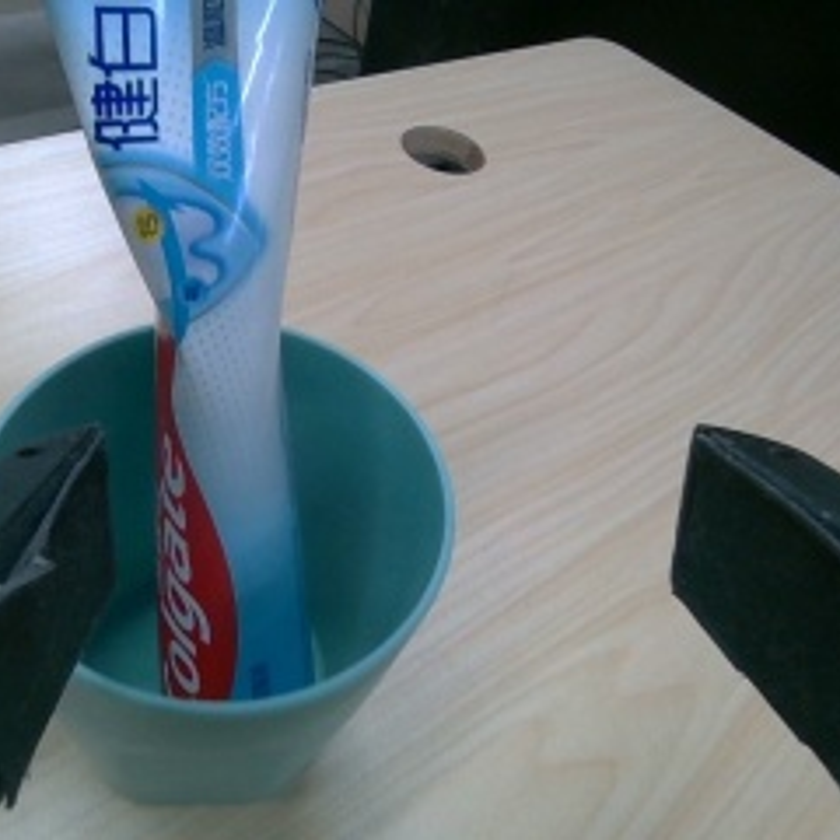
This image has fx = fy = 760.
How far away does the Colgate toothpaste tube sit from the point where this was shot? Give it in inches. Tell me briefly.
Somewhere near 4.7 in.
